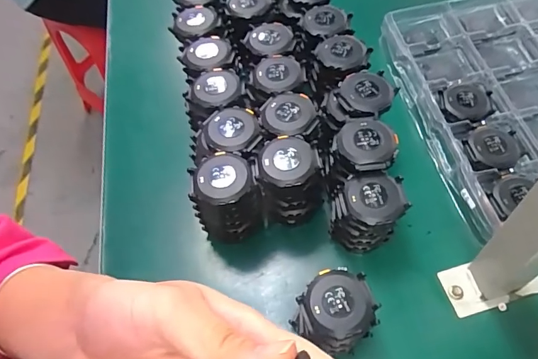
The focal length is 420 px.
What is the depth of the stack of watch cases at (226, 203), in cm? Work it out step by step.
Endpoints: (226, 153), (226, 242)
True size ≈ 7.7 cm
Size in the image = 242 − 153 = 89 px
Depth = focal length × true size / size in the image = 420 × 7.7 / 89 = 36.3 cm
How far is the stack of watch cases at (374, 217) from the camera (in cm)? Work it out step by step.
Endpoints: (330, 206), (409, 206)
True size ≈ 6.8 cm
Size in the image = 409 − 330 = 79 px
Depth = focal length × true size / size in the image = 420 × 6.8 / 79 = 36.2 cm
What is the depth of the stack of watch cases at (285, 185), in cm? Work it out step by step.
Endpoints: (289, 136), (289, 224)
True size ≈ 7.8 cm
Size in the image = 224 − 136 = 88 px
Depth = focal length × true size / size in the image = 420 × 7.8 / 88 = 37.2 cm
